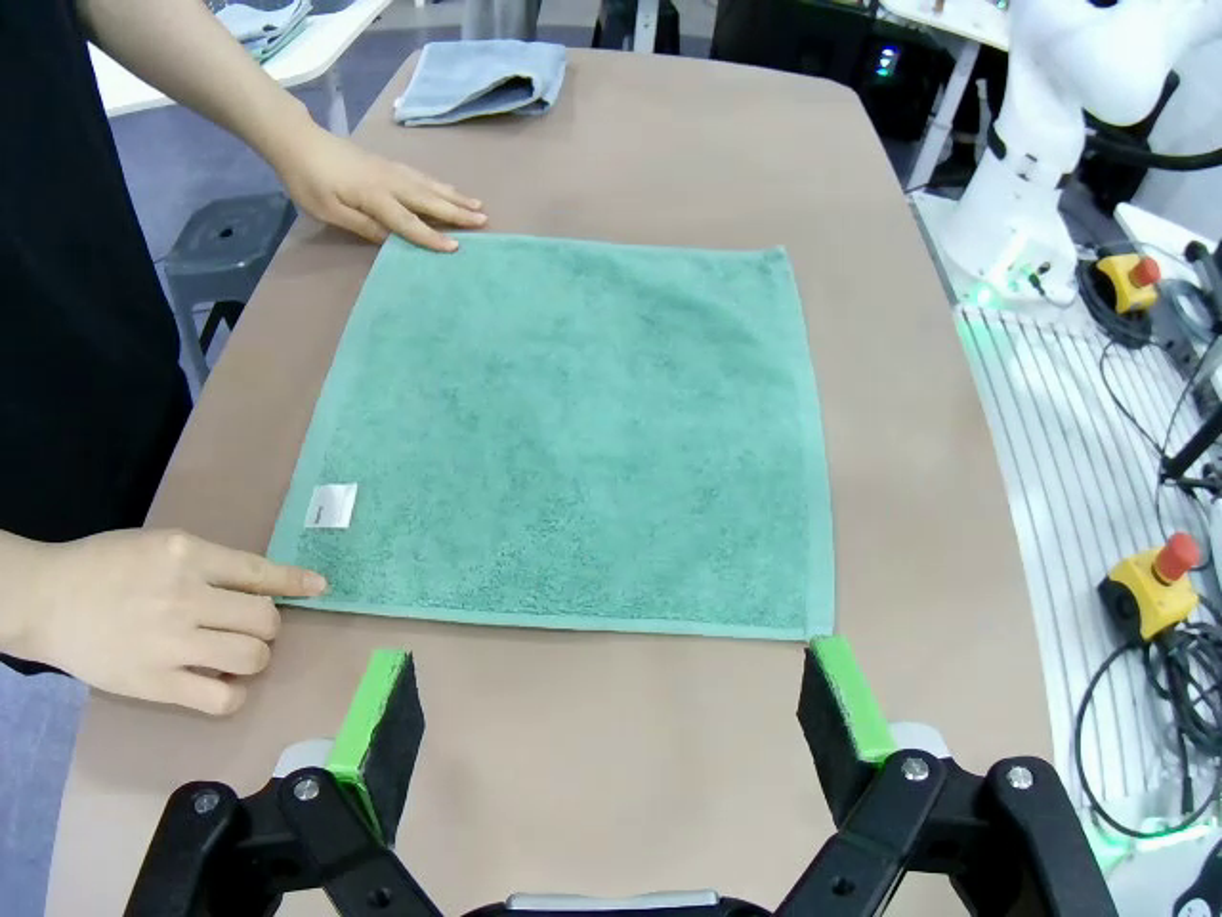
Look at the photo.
toward the pale blue-grey towel near (x=476, y=83), the camera-relative depth direction for the mint green towel near (x=573, y=428): farther
Vertical direction in the photo, the mint green towel near (x=573, y=428) to the pale blue-grey towel near (x=476, y=83): up.
